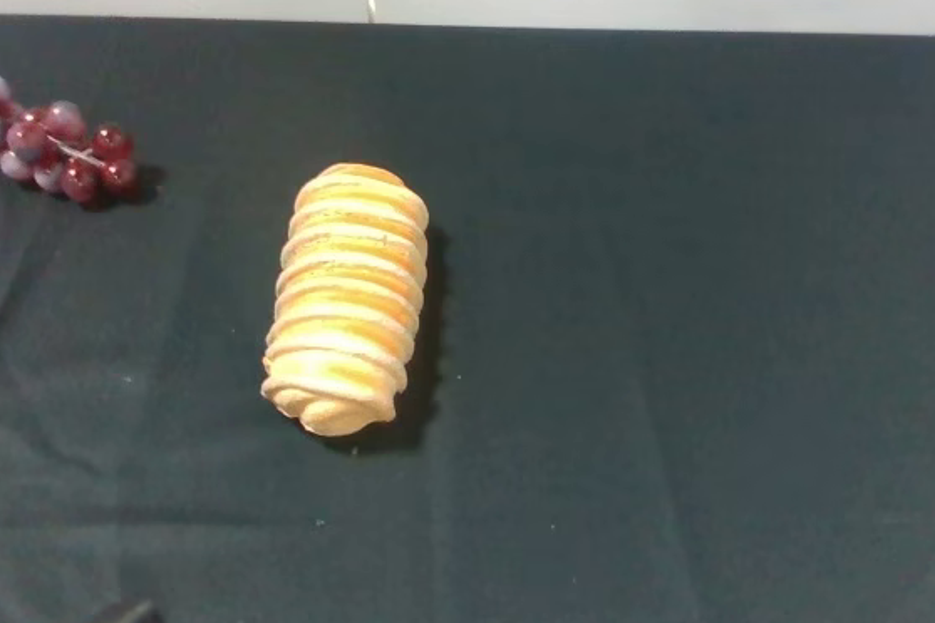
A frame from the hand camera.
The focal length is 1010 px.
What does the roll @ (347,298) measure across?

6.5 cm

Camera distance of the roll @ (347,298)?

42.6 cm

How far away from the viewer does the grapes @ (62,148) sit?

49.9 cm

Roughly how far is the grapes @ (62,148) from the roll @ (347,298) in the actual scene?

18.5 cm

